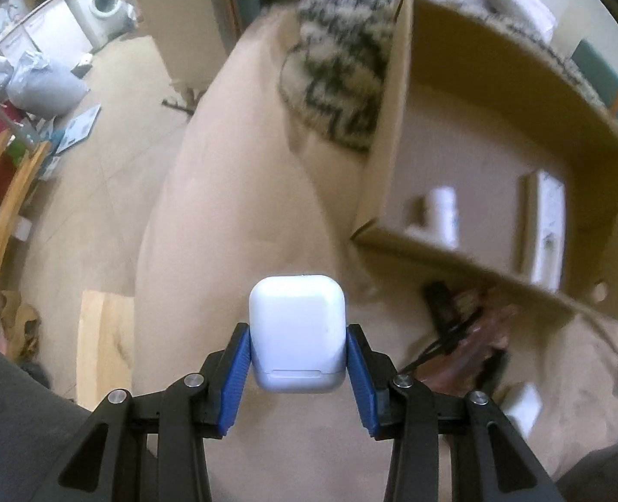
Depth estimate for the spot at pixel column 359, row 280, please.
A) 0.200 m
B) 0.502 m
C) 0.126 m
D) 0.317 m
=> A) 0.200 m
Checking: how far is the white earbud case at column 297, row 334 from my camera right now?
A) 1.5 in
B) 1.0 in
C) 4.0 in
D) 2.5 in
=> C) 4.0 in
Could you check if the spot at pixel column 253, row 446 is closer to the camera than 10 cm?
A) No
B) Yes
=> A) No
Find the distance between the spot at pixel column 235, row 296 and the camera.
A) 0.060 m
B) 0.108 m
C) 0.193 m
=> C) 0.193 m
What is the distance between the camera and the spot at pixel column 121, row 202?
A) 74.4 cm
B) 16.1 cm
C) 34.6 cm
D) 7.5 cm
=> A) 74.4 cm
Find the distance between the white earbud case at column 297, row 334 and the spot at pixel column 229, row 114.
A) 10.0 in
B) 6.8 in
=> A) 10.0 in
